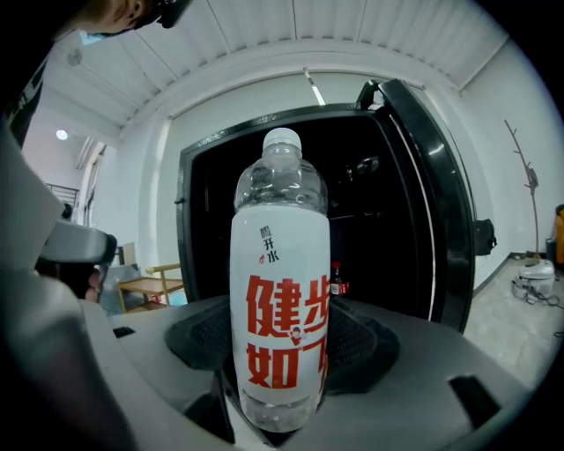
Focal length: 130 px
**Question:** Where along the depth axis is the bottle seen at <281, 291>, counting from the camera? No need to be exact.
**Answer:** 6 cm

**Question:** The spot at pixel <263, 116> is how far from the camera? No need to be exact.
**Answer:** 18 cm

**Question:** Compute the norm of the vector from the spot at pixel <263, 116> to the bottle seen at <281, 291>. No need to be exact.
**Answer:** 24 cm

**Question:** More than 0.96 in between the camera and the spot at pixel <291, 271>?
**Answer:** yes

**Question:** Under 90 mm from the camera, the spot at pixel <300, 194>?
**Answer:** yes

